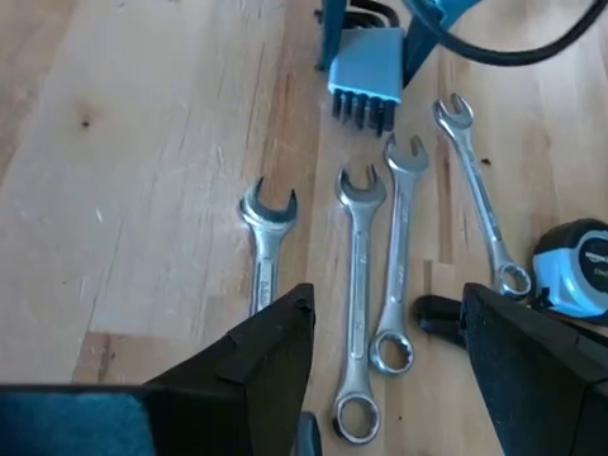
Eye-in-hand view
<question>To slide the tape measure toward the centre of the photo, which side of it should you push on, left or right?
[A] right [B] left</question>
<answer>[A]</answer>
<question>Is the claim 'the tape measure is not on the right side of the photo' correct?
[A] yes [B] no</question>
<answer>[B]</answer>
